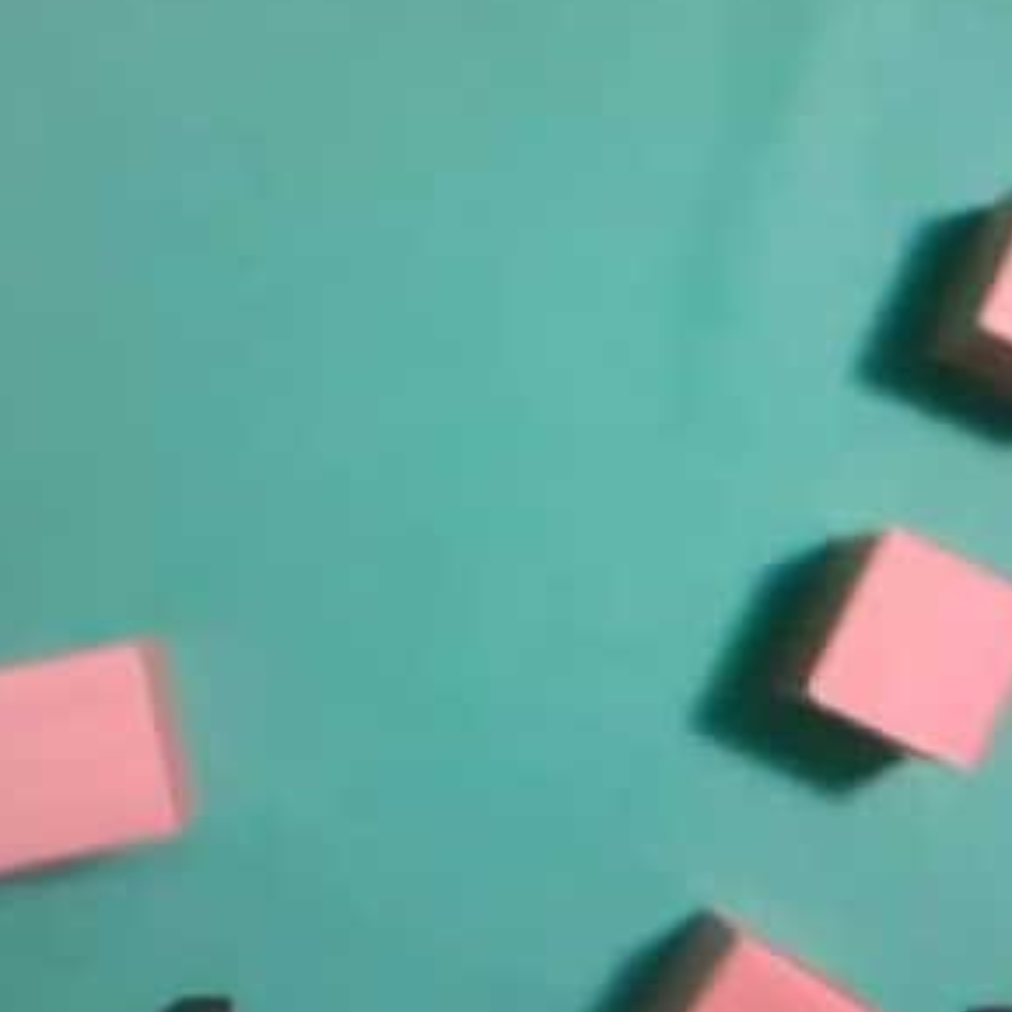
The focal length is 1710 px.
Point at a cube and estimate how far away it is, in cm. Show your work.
Position in the image: (61, 747)
Edge pixels: (41, 660), (84, 851)
Apparent size = √((84 - 41)² + (851 - 660)²) = 196 px
Actual size ≈ 3.0 cm
Distance from the camera = focal length · actual size / apparent size = 1710 · 3.0 / 196 = 26.2 cm
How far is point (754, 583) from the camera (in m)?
0.31
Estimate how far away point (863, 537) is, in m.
0.29
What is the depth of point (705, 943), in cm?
29.1
